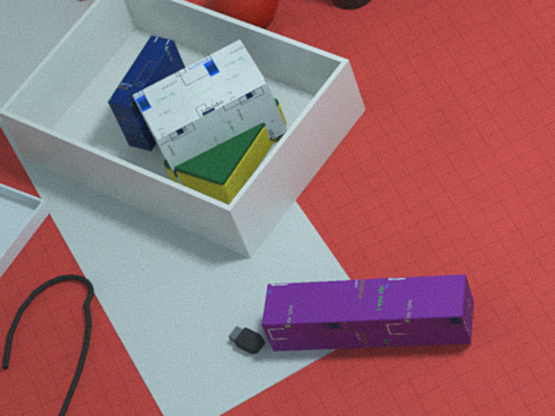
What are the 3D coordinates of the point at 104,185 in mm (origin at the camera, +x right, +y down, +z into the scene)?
(-172, -22, 1970)

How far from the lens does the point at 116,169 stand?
1.918 m

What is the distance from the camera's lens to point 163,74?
1987 millimetres

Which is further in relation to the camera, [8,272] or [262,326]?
[8,272]

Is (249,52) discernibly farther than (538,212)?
Yes

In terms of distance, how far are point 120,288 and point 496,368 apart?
0.385m

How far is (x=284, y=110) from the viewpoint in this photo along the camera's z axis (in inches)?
78.34

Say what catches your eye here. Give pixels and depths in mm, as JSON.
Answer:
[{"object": "plug", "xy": [247, 340], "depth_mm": 1816}]

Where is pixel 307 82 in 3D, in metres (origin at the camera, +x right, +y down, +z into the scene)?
(0.030, -0.125, 1.985)

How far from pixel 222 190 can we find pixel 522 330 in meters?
0.335

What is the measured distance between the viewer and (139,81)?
77.37 inches

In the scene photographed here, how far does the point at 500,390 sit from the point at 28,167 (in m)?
0.581

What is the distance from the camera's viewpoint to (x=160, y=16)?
2066 mm

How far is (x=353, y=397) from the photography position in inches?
69.44

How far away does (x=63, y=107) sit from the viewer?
206.1 cm

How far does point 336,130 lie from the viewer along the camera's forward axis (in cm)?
193.5

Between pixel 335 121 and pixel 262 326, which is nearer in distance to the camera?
pixel 262 326

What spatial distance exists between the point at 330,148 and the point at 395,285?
0.716 ft
